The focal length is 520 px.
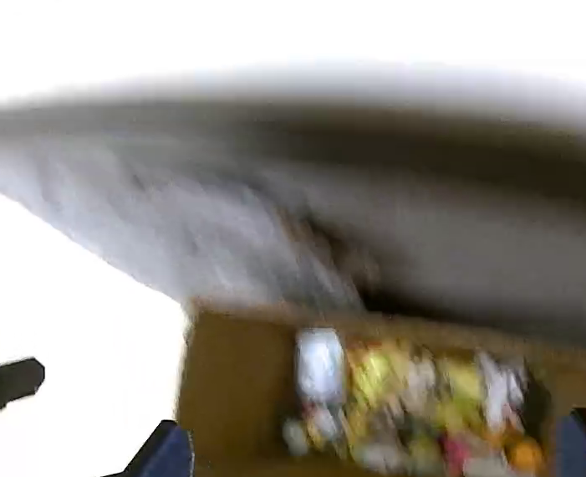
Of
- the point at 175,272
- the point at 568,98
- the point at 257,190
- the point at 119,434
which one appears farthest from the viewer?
the point at 119,434

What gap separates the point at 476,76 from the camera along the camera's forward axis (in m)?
0.081

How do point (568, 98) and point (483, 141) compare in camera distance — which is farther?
point (483, 141)

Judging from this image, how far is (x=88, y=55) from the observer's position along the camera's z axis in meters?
0.112

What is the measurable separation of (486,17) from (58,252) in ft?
3.808

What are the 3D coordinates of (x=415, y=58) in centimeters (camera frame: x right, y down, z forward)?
(2.0, -3.2, 8.4)

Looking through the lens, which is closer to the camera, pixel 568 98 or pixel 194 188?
pixel 568 98

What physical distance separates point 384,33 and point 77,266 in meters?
1.097

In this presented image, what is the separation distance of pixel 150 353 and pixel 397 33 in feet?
3.093

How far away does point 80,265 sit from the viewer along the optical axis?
3.481 ft

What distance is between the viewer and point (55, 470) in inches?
37.38

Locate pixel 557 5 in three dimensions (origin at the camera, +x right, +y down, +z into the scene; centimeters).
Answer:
(4.6, -4.4, 7.8)

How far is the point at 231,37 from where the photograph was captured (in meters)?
0.098

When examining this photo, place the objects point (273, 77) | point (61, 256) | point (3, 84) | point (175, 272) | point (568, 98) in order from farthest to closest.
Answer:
1. point (61, 256)
2. point (175, 272)
3. point (3, 84)
4. point (273, 77)
5. point (568, 98)

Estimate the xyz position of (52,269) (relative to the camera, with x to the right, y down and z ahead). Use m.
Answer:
(-0.554, 0.059, 1.085)

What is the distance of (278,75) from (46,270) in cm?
114.6

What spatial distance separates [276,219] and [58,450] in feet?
3.323

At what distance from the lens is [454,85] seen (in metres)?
0.085

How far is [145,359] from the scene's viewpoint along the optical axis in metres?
0.945

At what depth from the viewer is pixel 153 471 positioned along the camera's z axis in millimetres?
89

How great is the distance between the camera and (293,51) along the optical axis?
9.2 centimetres

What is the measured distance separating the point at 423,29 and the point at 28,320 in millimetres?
1195
